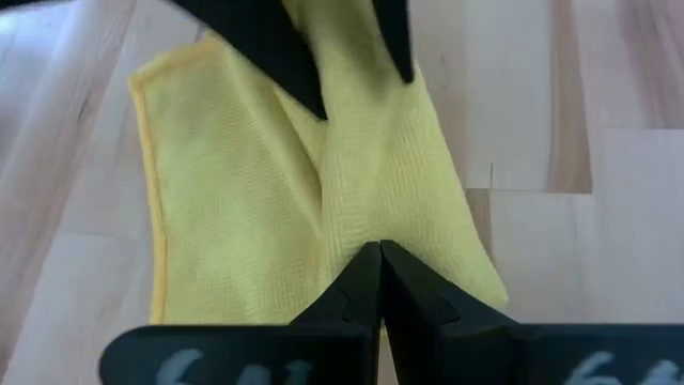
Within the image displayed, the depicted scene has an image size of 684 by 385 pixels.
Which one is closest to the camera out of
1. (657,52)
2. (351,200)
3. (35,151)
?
(351,200)

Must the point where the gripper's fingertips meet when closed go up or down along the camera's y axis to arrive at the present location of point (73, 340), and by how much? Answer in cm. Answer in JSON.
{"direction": "down", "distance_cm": 3.9}

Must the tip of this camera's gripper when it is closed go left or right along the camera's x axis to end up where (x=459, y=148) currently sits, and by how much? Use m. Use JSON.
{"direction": "right", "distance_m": 0.034}

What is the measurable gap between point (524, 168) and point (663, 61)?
69 mm

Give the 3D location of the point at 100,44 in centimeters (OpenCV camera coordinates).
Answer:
(-13.3, -8.3, 18.7)

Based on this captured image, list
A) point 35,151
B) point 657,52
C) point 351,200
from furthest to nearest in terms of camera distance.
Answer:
1. point 35,151
2. point 657,52
3. point 351,200

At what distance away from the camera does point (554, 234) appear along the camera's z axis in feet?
0.393

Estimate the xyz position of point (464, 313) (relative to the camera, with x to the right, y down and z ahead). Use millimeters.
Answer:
(21, 21, 61)

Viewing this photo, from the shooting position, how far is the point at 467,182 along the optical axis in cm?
13.1

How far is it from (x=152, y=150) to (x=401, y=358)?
14.0 cm

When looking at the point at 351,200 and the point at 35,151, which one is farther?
the point at 35,151

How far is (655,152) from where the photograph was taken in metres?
0.123

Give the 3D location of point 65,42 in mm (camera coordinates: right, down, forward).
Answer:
(-157, -86, 192)

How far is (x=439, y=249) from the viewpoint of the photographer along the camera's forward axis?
0.105 meters

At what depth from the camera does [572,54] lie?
13.9 centimetres

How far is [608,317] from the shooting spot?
0.110m

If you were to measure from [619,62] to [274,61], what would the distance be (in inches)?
5.26

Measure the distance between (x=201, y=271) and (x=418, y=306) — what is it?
0.099 m

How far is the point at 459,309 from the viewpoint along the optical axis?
6.3 cm

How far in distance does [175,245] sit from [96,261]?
39 millimetres

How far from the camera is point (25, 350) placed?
0.140 metres

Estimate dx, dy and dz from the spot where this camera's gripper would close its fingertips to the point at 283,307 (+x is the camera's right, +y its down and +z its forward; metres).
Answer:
(-0.032, 0.021, 0.014)

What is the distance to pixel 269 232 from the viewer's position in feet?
0.436

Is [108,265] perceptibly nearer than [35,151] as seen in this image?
Yes

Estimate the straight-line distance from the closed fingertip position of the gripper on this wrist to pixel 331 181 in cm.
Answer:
2.9

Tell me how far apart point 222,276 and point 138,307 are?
0.039 meters
